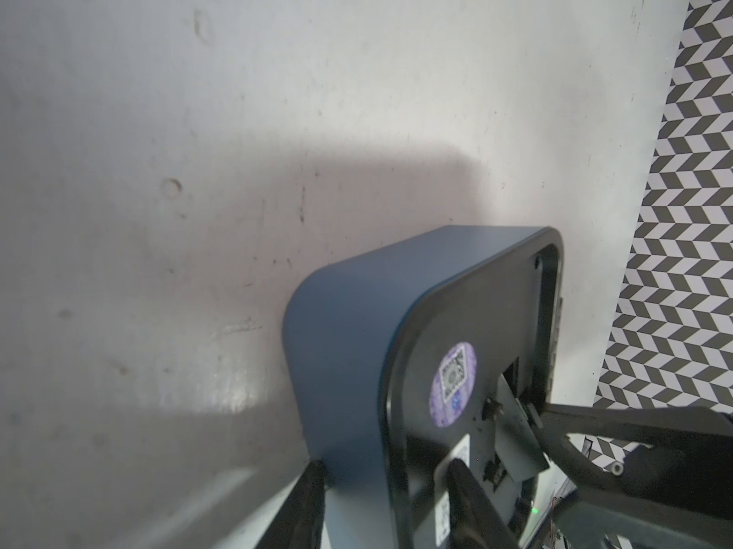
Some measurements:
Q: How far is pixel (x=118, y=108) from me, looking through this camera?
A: 55mm
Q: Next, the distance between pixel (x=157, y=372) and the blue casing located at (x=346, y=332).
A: 43mm
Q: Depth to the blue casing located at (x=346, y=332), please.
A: 73mm
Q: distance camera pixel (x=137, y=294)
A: 62mm
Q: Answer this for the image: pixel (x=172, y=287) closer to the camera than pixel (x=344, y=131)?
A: yes
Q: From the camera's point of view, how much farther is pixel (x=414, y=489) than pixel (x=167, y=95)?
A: 20mm
